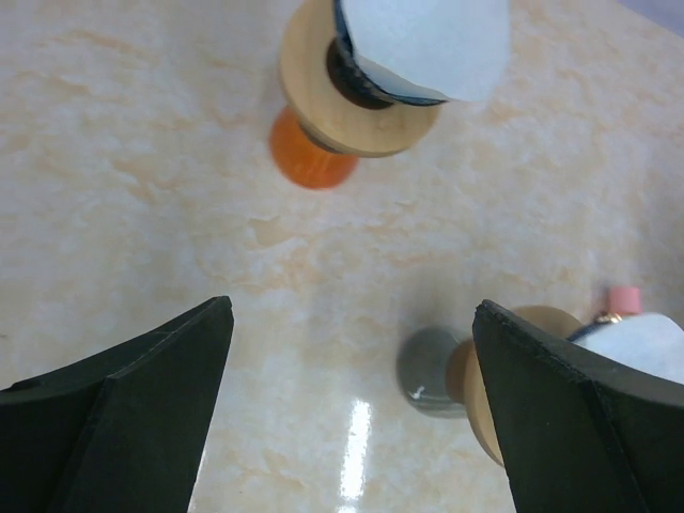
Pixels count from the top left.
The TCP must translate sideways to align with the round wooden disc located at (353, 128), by 0.1 cm to the right.
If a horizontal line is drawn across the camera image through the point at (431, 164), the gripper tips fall below it.
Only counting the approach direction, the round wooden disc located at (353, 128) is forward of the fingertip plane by 15.9 cm.
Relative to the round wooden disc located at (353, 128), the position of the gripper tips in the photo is lower.
